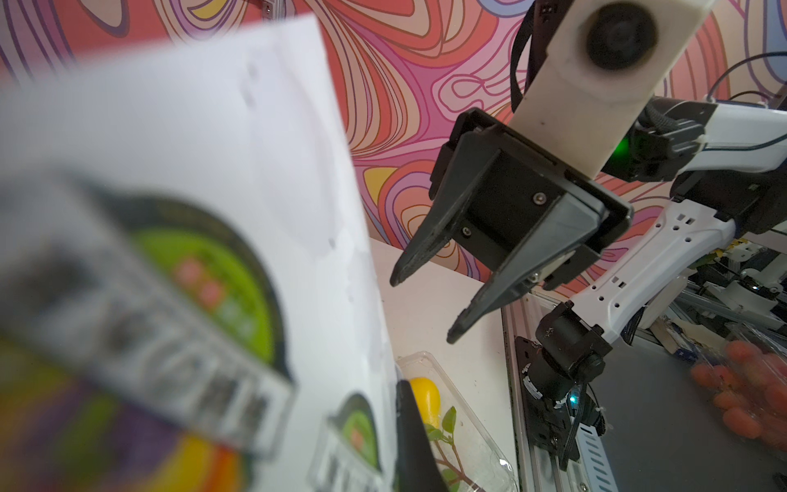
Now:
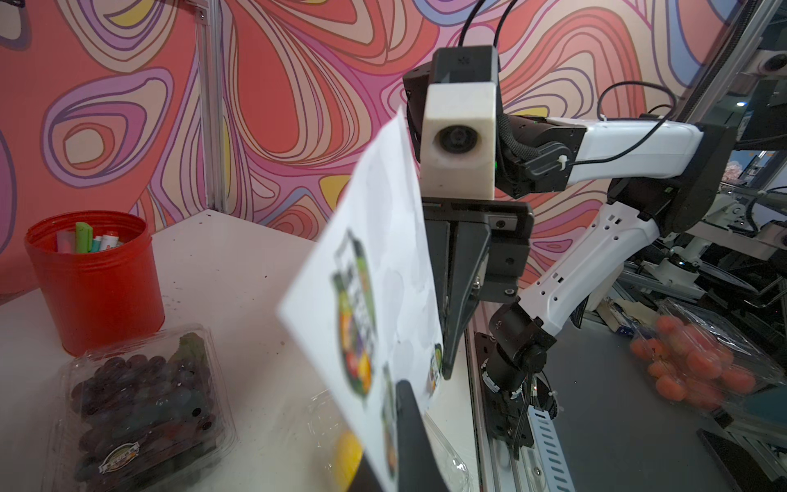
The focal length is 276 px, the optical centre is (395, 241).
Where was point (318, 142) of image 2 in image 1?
[366, 132]
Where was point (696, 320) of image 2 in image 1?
[779, 349]
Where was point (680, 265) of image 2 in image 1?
[754, 289]
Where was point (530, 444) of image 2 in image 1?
[576, 458]
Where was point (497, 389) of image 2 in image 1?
[540, 396]
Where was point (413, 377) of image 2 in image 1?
moved
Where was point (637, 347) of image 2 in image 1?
[700, 374]
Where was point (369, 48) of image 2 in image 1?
[424, 41]
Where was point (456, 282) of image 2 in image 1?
moved
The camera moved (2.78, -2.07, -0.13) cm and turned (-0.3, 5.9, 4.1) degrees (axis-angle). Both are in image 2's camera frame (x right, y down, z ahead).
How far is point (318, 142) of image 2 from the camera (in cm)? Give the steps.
Match in image 1: (366, 132)
Lens distortion: small
Corrected for the turn = (366, 132) rotated by (0.3, -5.9, -4.1) degrees = (329, 132)
Disparity in x = 329 - 318 = 11 px
Pixels from centre = 329 - 395 = -66 px
Depth = (focal length * move right - pixels from centre * move ahead) / disparity = (276 * 2.78 - (-66) * (-0.13)) / 11 = (767.28 - 8.58) / 11 = 758.7 / 11 = 69.0 cm
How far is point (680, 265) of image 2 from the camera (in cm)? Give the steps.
Match in image 1: (754, 289)
Lens distortion: small
Corrected for the turn = (754, 289) rotated by (0.3, -5.9, -4.1) degrees = (688, 260)
Disparity in x = 688 - 680 = 8 px, too small to triangulate
Depth by eye ~ 103.3 cm
